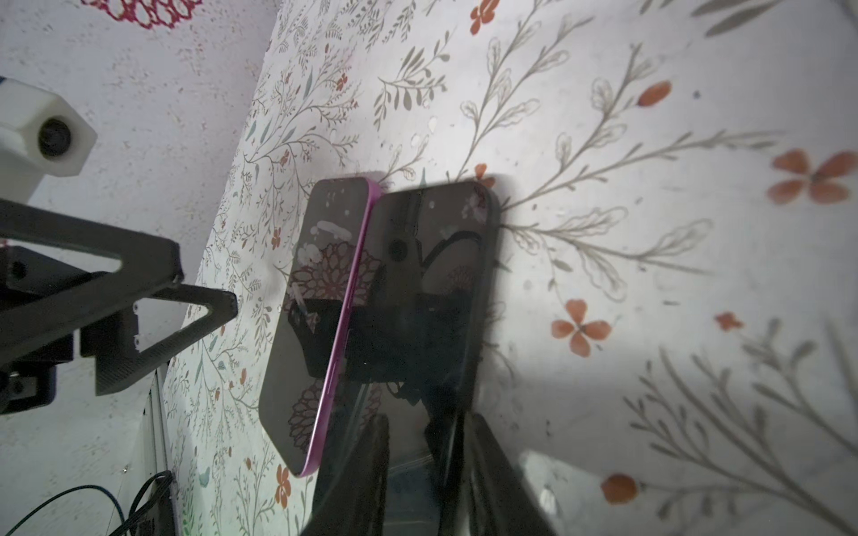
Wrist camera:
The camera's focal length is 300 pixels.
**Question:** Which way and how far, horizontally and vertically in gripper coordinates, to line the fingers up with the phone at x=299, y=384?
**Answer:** 6.7 centimetres left and 4.1 centimetres down

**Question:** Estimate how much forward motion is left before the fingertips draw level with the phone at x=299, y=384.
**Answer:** About 5.5 centimetres

